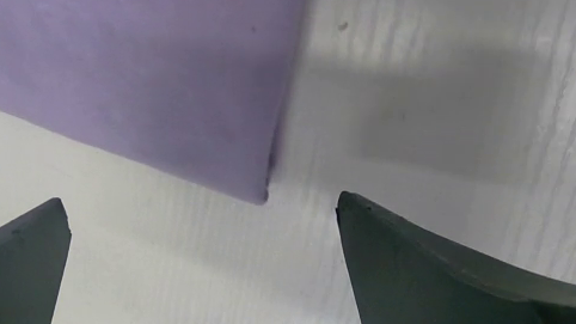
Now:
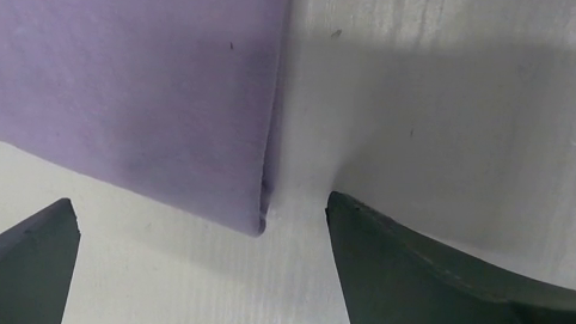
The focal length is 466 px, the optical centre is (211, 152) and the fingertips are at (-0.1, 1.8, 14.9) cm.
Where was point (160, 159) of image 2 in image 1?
[174, 131]
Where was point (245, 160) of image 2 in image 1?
[257, 132]
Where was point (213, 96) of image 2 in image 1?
[231, 74]
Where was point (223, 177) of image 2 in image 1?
[233, 148]
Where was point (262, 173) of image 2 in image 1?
[270, 146]
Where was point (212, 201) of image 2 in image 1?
[220, 171]
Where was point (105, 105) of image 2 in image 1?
[126, 80]
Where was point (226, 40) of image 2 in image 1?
[247, 23]
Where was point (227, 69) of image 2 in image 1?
[246, 50]
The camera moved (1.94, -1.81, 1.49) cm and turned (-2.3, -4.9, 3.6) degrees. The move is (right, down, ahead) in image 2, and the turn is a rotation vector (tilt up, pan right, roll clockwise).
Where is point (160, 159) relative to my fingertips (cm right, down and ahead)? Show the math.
In image 1: (174, 131)
Lens distortion: small
Corrected for the turn = (174, 131) rotated by (2.3, 4.9, -3.6) degrees = (212, 113)
Shift in x = 212 - 160 = 52 px
Pixels from centre = 212 - 211 = 1 px
Depth = (focal length · move right - pixels from centre · move ahead) / shift = (466 · 1.94 - 1 · 1.49) / 52 = (904.04 - 1.49) / 52 = 902.55 / 52 = 17.4 cm
Right of the camera = (x - centre x) · depth / focal length = (160 - 211) · 17.4 / 466 = -1.9 cm
Down from the camera = (y - centre y) · depth / focal length = (159 - 152) · 17.4 / 466 = 0.3 cm
From the fingertips = (right, down, depth) - fingertips = (-1.9, 0.3, 17.4) - (-0.1, 1.8, 14.9) = (-1.8, -1.5, 2.5) cm
Between the fingers? no
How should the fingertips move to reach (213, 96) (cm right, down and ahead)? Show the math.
In image 1: (231, 74)
Lens distortion: small
Corrected for the turn = (231, 74) rotated by (2.3, 4.9, -3.6) degrees = (266, 52)
Shift in x = 266 - 213 = 53 px
Pixels from centre = 266 - 211 = 55 px
Depth = (focal length · move right - pixels from centre · move ahead) / shift = (466 · 1.94 - 55 · 1.49) / 53 = (904.04 - 81.95) / 53 = 822.09 / 53 = 15.5 cm
Right of the camera = (x - centre x) · depth / focal length = (213 - 211) · 15.5 / 466 = 0.1 cm
Down from the camera = (y - centre y) · depth / focal length = (96 - 152) · 15.5 / 466 = -1.9 cm
From the fingertips = (right, down, depth) - fingertips = (0.1, -1.9, 15.5) - (-0.1, 1.8, 14.9) = (0.2, -3.7, 0.6) cm
Between the fingers? no
